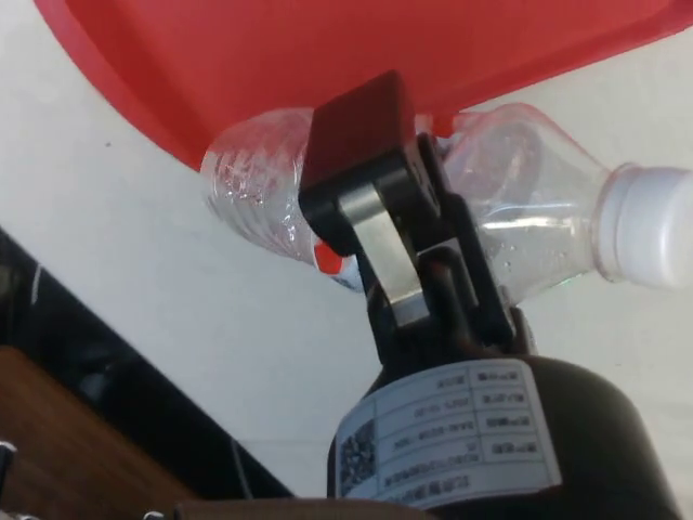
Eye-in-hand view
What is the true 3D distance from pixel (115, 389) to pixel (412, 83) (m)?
Close to 0.584m.

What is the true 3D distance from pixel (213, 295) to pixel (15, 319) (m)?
Close to 0.291m.

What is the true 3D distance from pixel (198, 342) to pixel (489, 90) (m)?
Close to 0.393m.

